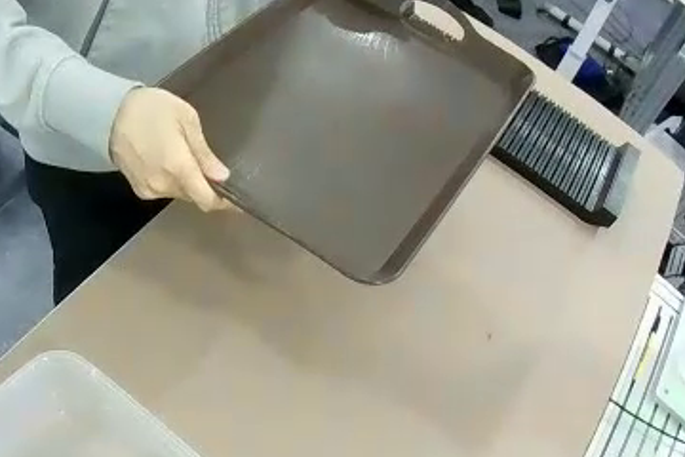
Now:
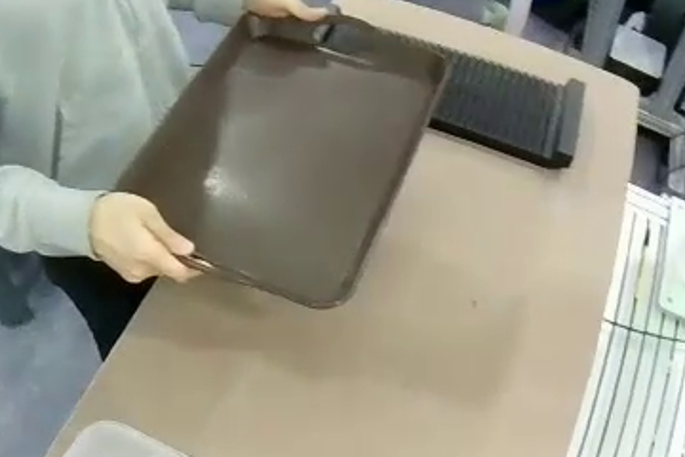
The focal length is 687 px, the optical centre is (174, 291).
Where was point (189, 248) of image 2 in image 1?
[223, 174]
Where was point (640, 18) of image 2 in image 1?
[676, 122]
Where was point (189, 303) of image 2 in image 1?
[184, 252]
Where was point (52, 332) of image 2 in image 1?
[4, 261]
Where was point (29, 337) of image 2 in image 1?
out of view
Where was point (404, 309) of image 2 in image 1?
[416, 321]
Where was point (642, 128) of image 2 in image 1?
hidden
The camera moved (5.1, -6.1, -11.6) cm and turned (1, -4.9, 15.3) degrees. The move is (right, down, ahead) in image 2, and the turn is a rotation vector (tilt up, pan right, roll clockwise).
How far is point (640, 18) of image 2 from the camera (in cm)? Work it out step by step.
In image 1: (676, 122)
Lens distortion: too large to triangulate
Depth ≈ 183.1 cm
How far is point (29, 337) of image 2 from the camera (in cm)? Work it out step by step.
In image 1: out of view, so can't triangulate
Depth ≈ 194.6 cm
